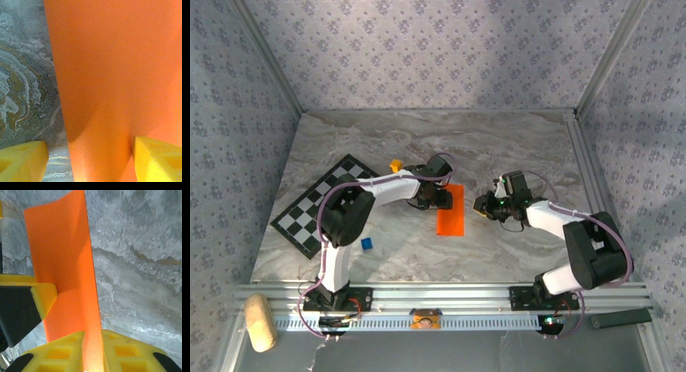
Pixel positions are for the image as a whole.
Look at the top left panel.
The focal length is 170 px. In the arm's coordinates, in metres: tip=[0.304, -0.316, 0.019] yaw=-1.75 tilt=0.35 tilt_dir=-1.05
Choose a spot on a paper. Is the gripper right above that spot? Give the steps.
Paper: at (126, 54)
Spot straight below the gripper: (86, 146)
Offset right in the picture ≈ 0.021 m
Offset up in the picture ≈ 0.048 m
Picture right, in the arm's axes = (cos(yaw), sin(yaw)) = (cos(-1.75), sin(-1.75)) = (-0.178, -0.984)
Picture up, in the arm's axes = (-sin(yaw), cos(yaw)) = (0.984, -0.178)
Move = offset right · picture right + offset up · picture up = 0.021 · (-0.178, -0.984) + 0.048 · (0.984, -0.178) = (0.043, -0.029) m
Target = tip + move = (0.304, -0.316) + (0.043, -0.029) = (0.347, -0.345) m
Distance to move = √(0.043² + (-0.029)²) = 0.052 m
Lined up (within 0.02 m)? 0.052 ≥ 0.02, so no
